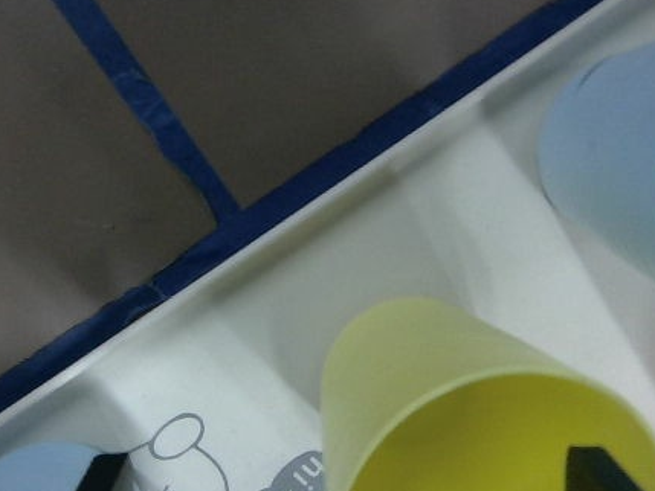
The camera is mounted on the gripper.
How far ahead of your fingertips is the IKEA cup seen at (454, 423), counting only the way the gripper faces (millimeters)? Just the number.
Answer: 64
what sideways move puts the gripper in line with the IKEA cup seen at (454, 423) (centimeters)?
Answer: right 3.9
